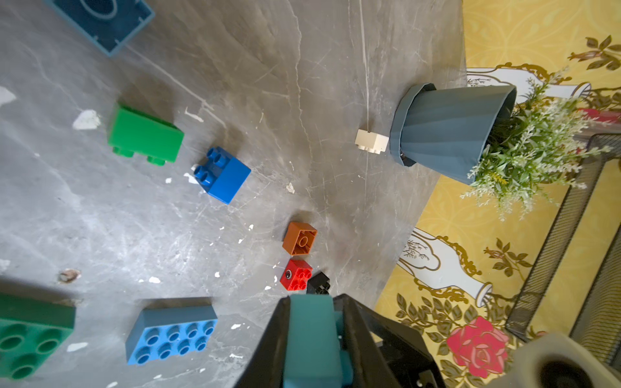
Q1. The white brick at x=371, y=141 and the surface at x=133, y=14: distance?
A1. 9.7 inches.

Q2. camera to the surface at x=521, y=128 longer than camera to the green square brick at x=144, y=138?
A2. Yep.

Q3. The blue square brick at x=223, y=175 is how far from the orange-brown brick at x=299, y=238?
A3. 5.2 inches.

